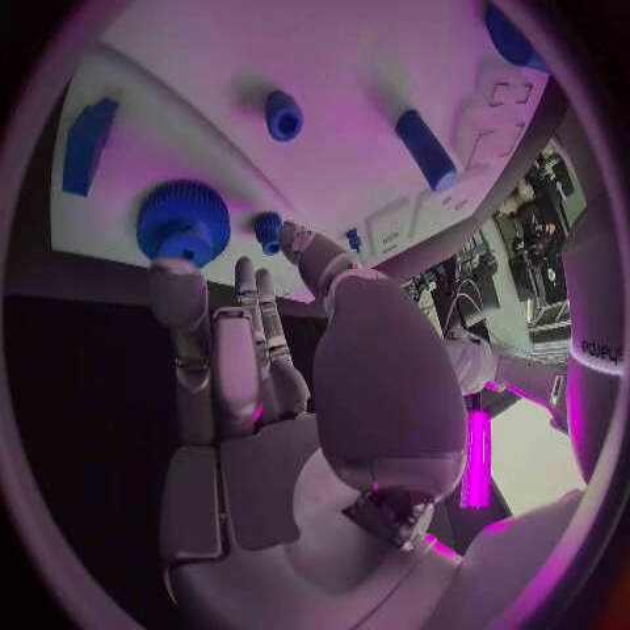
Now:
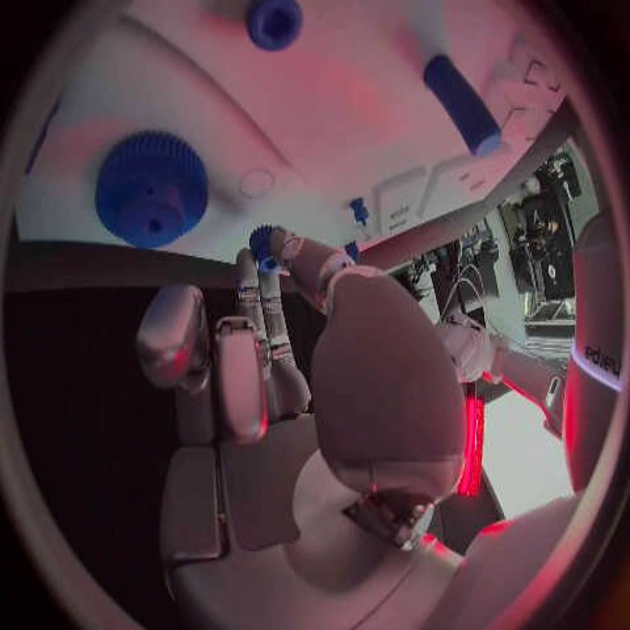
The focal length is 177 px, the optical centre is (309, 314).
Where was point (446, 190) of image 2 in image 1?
[432, 213]
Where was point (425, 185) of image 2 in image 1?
[412, 212]
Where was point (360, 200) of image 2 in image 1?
[354, 230]
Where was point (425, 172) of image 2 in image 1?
[410, 200]
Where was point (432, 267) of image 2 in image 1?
[432, 284]
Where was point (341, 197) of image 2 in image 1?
[338, 229]
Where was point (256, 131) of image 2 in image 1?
[268, 182]
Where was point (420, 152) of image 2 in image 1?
[403, 185]
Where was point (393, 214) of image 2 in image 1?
[385, 239]
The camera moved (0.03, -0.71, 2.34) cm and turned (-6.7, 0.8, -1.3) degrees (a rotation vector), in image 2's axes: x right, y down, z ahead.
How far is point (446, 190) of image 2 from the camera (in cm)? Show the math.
In image 1: (432, 213)
Lens distortion: too large to triangulate
Estimated depth ~ 15.5 cm
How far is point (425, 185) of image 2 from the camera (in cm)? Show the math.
In image 1: (412, 212)
Lens distortion: too large to triangulate
Estimated depth ~ 14.4 cm
